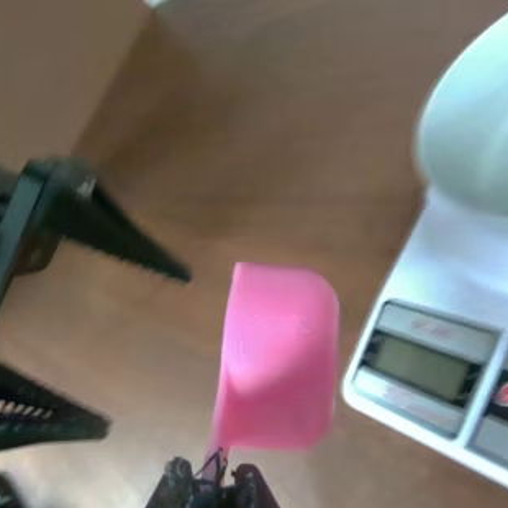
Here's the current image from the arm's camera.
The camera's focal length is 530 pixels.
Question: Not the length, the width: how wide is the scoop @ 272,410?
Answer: Approx. 24 mm.

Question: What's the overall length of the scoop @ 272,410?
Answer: Approx. 38 mm.

